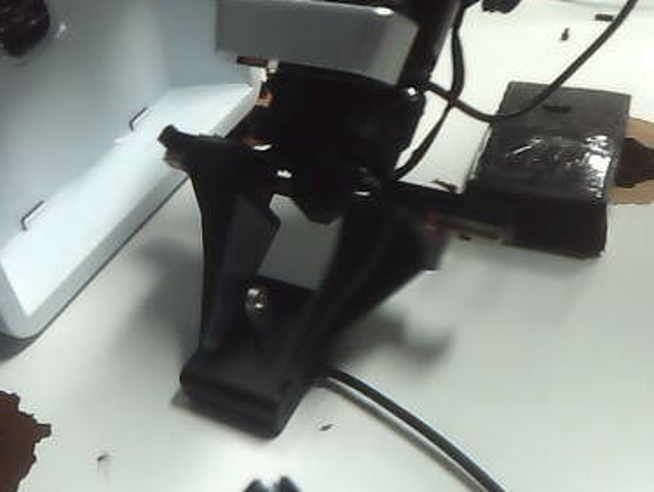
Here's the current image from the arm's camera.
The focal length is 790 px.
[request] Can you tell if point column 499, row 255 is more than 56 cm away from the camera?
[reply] No.
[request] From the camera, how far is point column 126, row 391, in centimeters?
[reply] 36.0 cm.
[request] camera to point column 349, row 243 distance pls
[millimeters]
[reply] 325 mm.
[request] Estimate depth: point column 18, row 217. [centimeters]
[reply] 42.1 cm.
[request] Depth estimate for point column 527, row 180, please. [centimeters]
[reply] 40.9 cm.
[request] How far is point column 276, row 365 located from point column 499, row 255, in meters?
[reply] 0.140 m.
